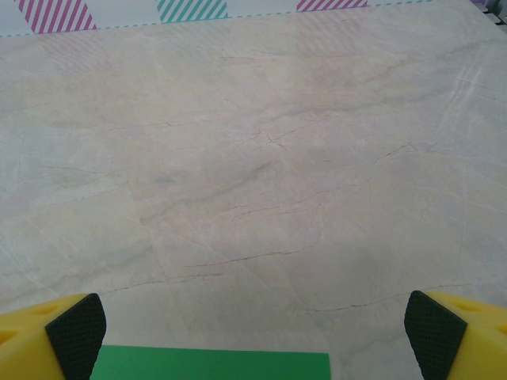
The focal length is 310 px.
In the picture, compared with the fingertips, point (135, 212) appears higher.
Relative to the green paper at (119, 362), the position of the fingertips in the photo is higher.
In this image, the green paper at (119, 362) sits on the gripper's left.
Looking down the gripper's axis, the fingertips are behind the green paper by 2.9 cm.
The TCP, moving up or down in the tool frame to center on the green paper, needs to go 6.7 cm down.
